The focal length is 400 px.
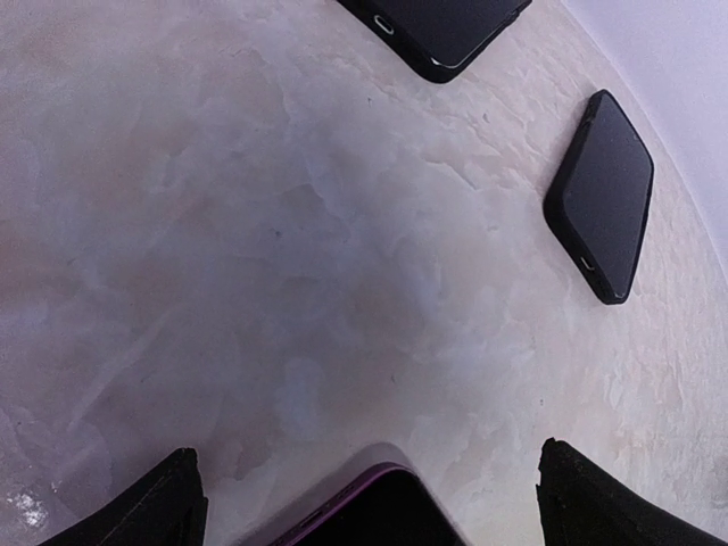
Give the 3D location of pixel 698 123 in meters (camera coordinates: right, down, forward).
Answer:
(0.337, -0.152, 0.287)

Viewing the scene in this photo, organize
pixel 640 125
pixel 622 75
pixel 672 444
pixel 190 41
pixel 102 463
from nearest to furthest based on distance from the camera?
pixel 102 463 < pixel 190 41 < pixel 672 444 < pixel 640 125 < pixel 622 75

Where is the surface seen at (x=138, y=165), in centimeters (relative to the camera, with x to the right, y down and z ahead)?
(-6.8, -3.2, 10.4)

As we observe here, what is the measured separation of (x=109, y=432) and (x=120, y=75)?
0.110 metres

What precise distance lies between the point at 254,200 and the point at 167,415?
6.8 centimetres

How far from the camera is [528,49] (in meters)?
0.211

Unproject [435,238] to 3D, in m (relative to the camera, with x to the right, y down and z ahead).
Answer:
(0.026, -0.013, 0.147)

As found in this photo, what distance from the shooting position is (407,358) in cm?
13.3

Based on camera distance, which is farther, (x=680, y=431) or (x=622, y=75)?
(x=622, y=75)

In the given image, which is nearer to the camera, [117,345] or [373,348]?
[117,345]

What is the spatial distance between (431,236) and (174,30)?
4.82 inches

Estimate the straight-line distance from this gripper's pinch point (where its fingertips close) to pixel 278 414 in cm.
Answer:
3.3

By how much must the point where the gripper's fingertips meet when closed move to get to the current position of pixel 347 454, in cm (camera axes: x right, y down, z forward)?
(-0.7, 0.6, 2.3)

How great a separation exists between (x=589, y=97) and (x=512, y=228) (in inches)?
6.25

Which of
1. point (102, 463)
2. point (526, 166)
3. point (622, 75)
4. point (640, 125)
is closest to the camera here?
point (102, 463)

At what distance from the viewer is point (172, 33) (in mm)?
114

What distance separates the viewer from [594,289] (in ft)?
0.620

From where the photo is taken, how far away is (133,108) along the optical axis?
0.345 ft

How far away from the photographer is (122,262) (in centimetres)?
9.8

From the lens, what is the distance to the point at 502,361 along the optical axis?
0.153 meters

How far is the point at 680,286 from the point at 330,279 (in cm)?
30.5

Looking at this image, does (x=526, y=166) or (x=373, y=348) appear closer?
(x=373, y=348)

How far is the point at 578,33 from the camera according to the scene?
26.1cm

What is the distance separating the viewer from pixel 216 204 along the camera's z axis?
0.113 m

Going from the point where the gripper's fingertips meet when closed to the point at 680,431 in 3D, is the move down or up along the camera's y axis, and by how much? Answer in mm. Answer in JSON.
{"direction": "down", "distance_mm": 76}

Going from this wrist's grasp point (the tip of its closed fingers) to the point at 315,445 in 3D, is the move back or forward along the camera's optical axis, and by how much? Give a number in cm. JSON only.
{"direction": "forward", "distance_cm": 1.9}

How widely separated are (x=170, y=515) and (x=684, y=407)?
35.1 centimetres
